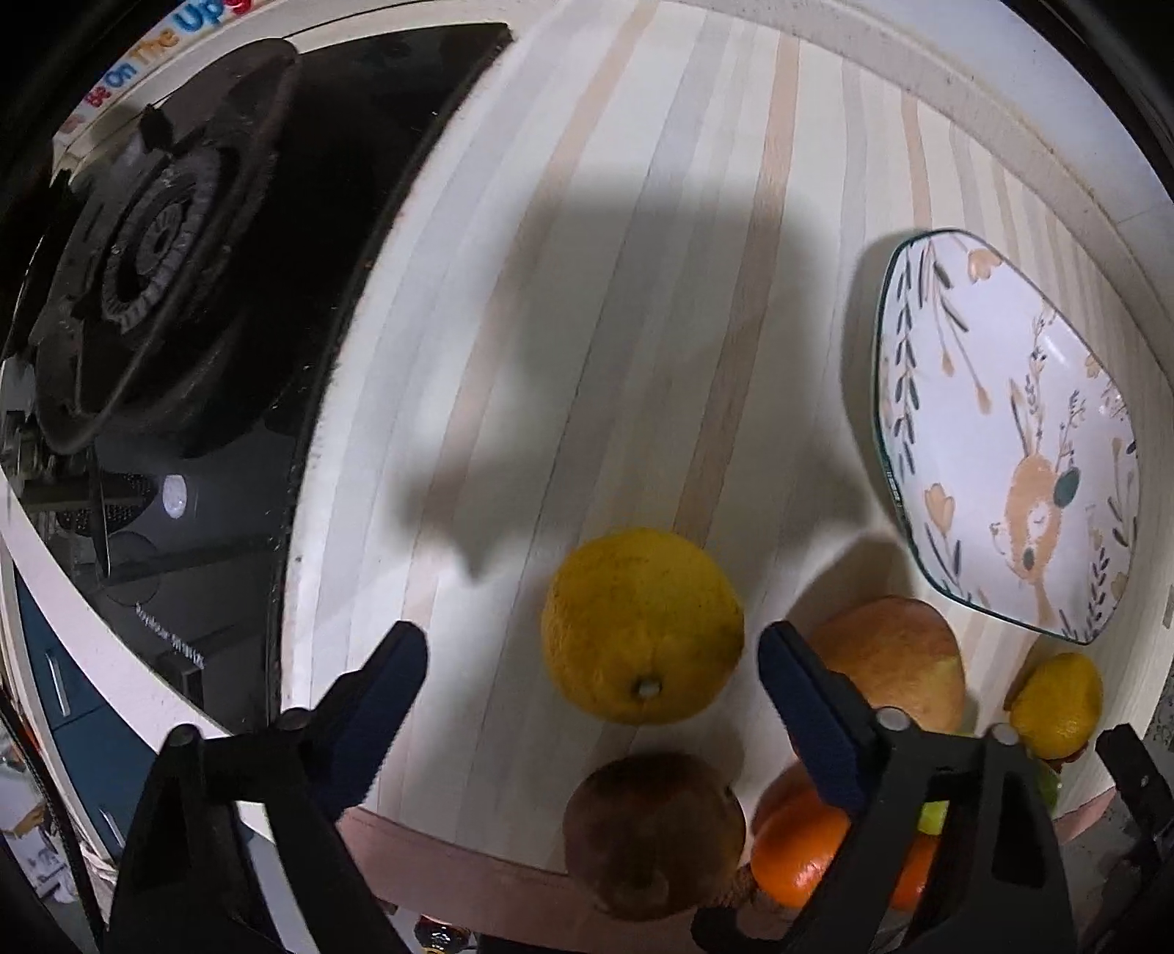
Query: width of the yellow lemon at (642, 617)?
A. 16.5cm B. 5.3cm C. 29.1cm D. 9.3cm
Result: B. 5.3cm
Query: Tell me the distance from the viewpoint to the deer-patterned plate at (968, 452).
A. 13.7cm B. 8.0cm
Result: A. 13.7cm
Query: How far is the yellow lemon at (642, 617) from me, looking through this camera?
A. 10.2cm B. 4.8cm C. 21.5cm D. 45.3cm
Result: A. 10.2cm
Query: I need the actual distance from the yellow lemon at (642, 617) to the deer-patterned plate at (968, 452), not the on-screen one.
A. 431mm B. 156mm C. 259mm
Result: B. 156mm
